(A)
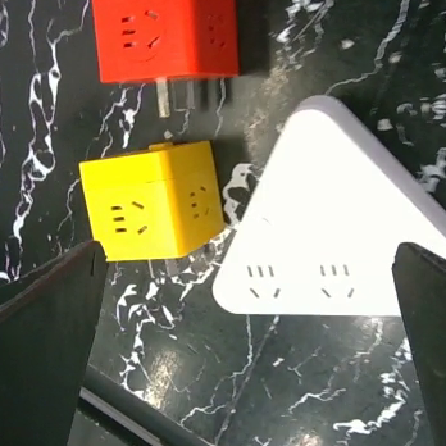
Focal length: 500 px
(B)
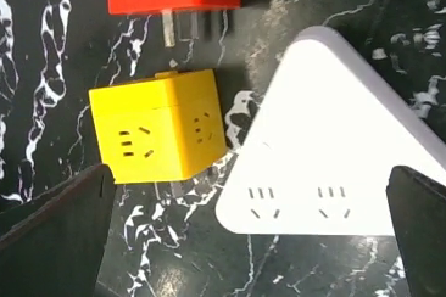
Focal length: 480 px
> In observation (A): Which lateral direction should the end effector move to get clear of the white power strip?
Left
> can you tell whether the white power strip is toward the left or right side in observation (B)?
Right
